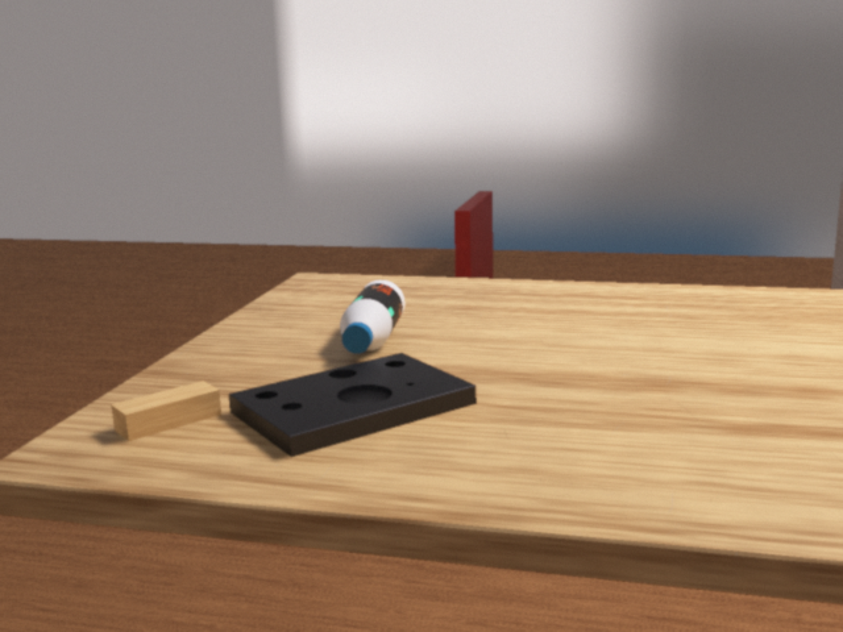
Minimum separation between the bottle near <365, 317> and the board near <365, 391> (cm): 3.1
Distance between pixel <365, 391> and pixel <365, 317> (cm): 13.8
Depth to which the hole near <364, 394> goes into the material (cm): 0.5
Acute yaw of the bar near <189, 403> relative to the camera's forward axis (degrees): 51
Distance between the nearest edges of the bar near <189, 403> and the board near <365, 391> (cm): 0.8
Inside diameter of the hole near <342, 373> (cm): 2.6
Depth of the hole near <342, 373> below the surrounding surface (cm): 0.8
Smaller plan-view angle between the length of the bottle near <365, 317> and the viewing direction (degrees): 9
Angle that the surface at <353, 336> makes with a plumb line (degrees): 1
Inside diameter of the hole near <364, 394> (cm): 4.9
